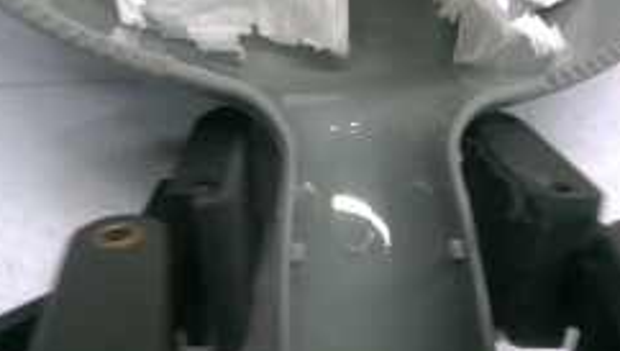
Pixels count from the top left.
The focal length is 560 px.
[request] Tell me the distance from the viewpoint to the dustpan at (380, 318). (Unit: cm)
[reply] 7.7 cm
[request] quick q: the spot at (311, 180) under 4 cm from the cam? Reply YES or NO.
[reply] NO
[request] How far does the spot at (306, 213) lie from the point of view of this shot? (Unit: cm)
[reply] 8.6 cm
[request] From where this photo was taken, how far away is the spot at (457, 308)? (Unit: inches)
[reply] 3.0 in
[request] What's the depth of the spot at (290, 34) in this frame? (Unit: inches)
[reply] 4.0 in
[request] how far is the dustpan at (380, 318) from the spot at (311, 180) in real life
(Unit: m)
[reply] 0.025 m
